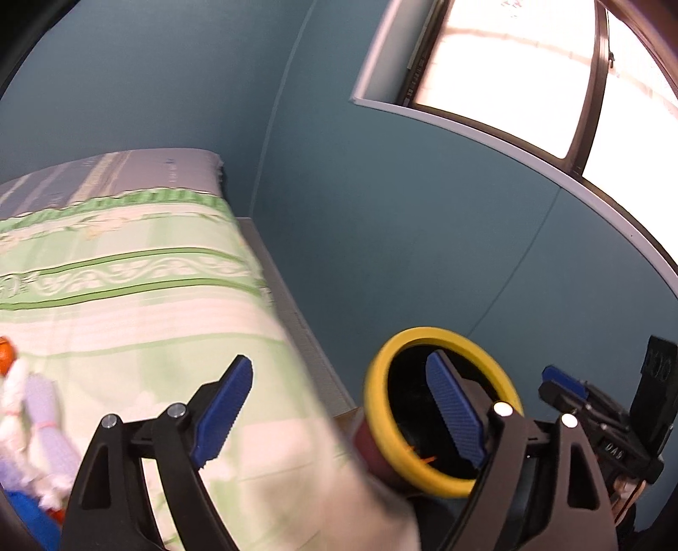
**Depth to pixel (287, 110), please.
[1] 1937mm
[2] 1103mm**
[2]

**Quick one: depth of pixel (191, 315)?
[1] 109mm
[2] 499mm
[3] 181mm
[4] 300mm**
[4]

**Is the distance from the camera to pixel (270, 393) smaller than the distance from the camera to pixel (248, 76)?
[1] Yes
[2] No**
[1]

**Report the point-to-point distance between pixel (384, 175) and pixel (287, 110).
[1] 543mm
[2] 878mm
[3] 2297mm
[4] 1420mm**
[2]

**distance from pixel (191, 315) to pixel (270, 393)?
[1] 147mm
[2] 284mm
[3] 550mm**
[1]

